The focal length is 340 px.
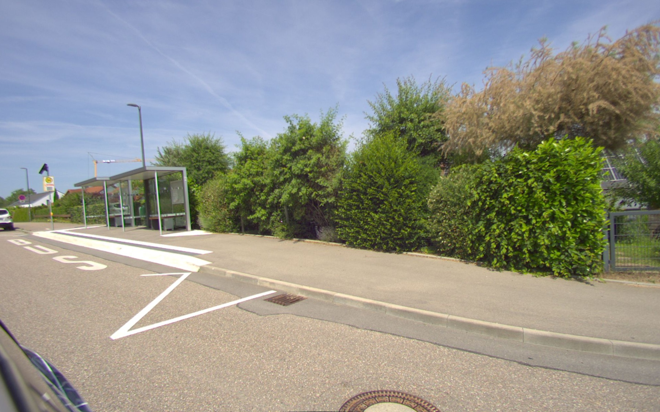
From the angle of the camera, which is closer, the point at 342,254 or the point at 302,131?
the point at 342,254

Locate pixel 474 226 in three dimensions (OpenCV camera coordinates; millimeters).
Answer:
(2908, 404, 6675)

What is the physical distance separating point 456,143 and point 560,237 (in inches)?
132

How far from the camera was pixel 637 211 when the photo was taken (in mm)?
5705

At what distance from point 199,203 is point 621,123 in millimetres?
14678

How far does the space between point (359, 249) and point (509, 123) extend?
417 cm

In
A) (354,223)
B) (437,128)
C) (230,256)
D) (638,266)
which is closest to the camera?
(638,266)

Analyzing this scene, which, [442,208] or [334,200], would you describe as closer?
[442,208]

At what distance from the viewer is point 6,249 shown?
1343 centimetres

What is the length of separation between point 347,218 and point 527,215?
164 inches

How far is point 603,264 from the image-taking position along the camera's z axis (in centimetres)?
532

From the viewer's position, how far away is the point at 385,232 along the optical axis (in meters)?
8.21

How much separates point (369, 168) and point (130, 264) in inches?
255

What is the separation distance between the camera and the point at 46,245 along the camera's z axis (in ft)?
47.1

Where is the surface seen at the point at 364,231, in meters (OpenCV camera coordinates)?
(0.99, 0.66, 8.61)

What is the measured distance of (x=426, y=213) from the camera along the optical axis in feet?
27.0

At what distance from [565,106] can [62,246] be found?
1691cm

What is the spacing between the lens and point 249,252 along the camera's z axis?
28.3 ft

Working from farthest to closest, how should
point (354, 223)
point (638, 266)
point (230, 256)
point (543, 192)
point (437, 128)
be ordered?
1. point (437, 128)
2. point (354, 223)
3. point (230, 256)
4. point (638, 266)
5. point (543, 192)

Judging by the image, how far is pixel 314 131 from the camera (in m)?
9.45

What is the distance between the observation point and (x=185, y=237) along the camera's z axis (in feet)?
40.1

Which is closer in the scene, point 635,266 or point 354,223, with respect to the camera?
point 635,266

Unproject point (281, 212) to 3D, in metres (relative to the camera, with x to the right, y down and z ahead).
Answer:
(-1.46, 0.25, 11.46)
